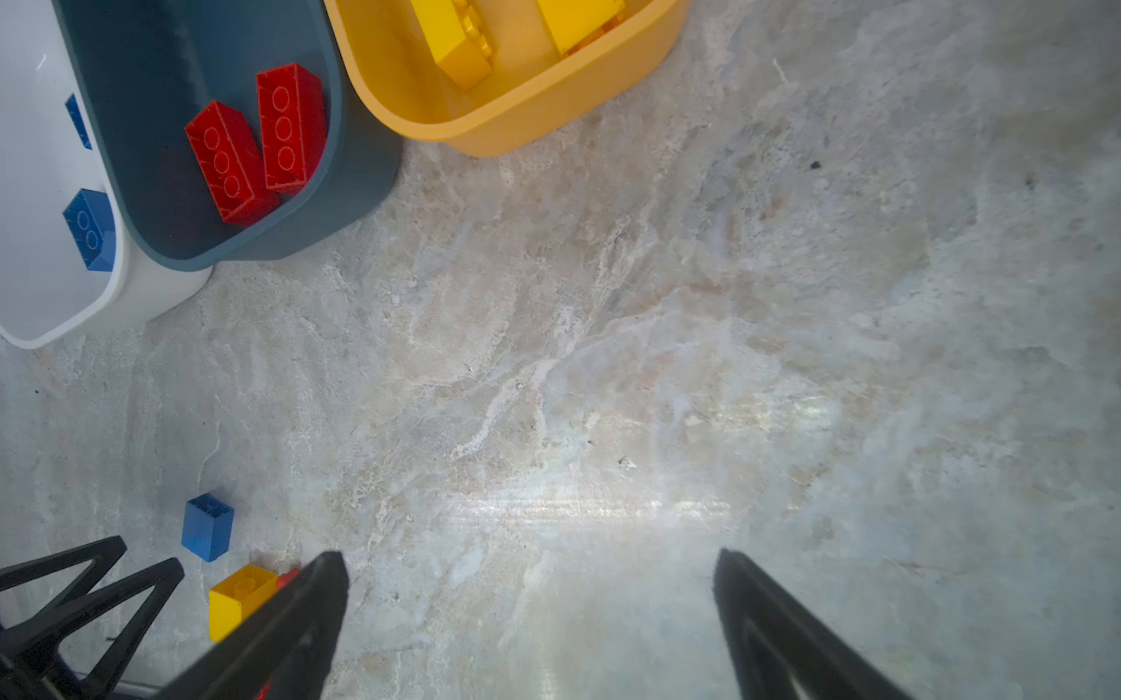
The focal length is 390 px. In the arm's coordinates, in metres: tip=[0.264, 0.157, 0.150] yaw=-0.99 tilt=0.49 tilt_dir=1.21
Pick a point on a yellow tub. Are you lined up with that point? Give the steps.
Yellow tub: pixel (515, 115)
Spot straight below the gripper: (601, 424)
Gap right in the image ≈ -0.031 m
Gap up in the image ≈ 0.140 m
Image right, in the arm's axes = (cos(yaw), sin(yaw)) = (cos(-0.99), sin(-0.99)) = (0.549, -0.836)
Image up, in the arm's axes = (-sin(yaw), cos(yaw)) = (0.836, 0.549)
Move = gap right · image right + gap up · image up = -0.031 · (0.549, -0.836) + 0.140 · (0.836, 0.549) = (0.100, 0.103) m
Goal = tip + move = (0.264, 0.157) + (0.100, 0.103) = (0.364, 0.260) m
Distance to move = √(0.100² + 0.103²) = 0.144 m
Lined up (within 0.02 m)? 0.144 ≥ 0.02, so no
